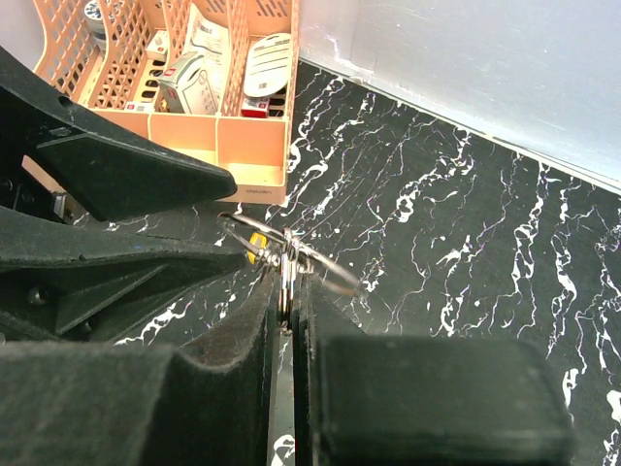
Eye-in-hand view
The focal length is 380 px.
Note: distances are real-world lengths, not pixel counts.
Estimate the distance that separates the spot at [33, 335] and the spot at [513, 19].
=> 57.0cm
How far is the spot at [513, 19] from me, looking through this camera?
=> 46.7cm
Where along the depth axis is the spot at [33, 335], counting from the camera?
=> 13.9cm
